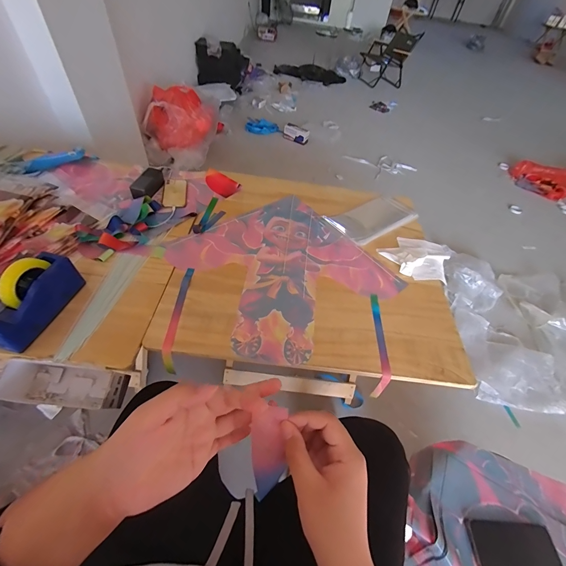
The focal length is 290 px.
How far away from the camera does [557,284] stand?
1465 mm

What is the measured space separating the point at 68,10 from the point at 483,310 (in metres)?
2.251

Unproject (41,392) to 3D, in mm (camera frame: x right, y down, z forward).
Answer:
(-547, 249, 646)

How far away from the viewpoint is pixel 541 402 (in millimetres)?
1136

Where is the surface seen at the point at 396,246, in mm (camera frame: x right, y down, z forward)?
(369, -118, 927)

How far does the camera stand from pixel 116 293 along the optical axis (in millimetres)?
708

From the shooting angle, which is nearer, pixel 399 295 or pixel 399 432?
pixel 399 295

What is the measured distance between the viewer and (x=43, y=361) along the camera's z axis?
58.3 centimetres

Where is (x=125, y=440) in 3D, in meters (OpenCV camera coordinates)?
(-0.129, 0.129, 0.234)

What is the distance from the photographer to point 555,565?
53.0cm

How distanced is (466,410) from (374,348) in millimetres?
730

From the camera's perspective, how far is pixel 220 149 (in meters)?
2.076

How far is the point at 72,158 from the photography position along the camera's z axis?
3.227 feet

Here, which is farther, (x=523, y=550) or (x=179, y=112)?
(x=179, y=112)

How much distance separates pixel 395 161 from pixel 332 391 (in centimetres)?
193.6

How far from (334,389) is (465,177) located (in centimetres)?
203.4

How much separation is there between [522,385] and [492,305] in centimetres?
40.8

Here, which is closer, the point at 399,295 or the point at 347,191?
the point at 399,295

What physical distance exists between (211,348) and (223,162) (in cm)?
171.5

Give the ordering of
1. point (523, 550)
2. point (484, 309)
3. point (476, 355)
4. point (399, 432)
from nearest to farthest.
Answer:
point (523, 550), point (399, 432), point (476, 355), point (484, 309)

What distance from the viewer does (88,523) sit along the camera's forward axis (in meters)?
0.229

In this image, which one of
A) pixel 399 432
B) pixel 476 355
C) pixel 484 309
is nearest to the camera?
pixel 399 432

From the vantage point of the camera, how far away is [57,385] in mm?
655
